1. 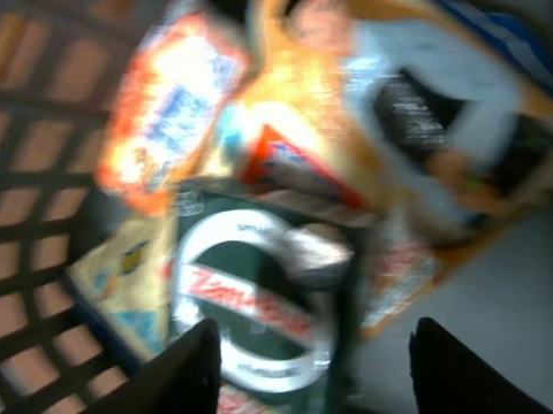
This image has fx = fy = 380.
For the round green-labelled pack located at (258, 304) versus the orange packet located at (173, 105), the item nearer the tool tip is the round green-labelled pack.
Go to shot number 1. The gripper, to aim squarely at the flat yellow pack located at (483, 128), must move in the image up.
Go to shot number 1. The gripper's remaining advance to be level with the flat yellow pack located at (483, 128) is 2 cm.
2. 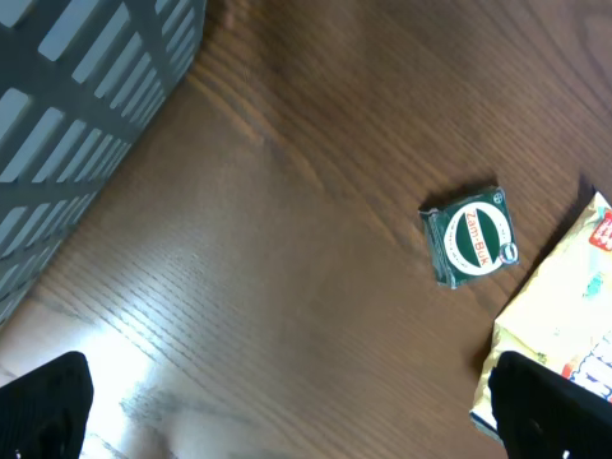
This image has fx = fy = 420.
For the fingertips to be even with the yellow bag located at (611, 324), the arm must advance 18 cm.
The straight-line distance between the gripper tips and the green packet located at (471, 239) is 26 cm.
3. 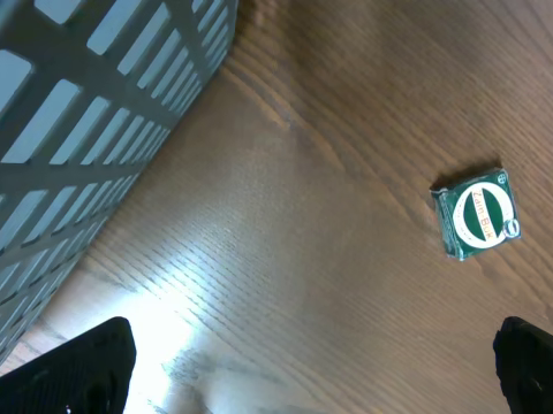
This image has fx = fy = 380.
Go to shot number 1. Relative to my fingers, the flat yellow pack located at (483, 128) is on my right.
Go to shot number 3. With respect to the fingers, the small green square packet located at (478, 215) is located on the right.
